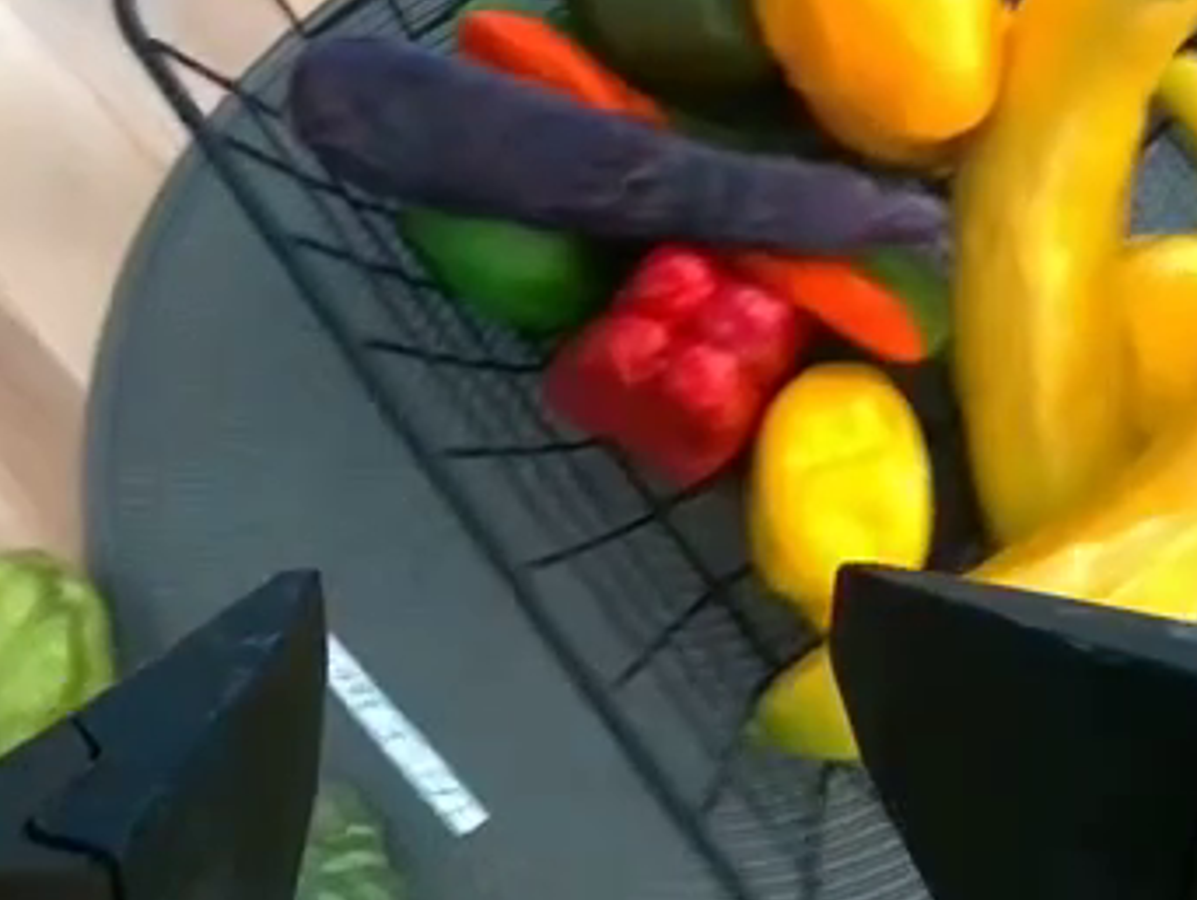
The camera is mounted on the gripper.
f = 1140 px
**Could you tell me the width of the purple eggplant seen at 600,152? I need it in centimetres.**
about 3.0 centimetres

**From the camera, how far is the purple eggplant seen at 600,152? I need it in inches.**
about 10.6 inches

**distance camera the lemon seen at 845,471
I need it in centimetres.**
about 29.2 centimetres

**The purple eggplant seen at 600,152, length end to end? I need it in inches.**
about 5.7 inches

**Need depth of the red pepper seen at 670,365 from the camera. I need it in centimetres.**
about 27.8 centimetres

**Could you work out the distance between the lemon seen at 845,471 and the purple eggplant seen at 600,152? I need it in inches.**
about 4.1 inches

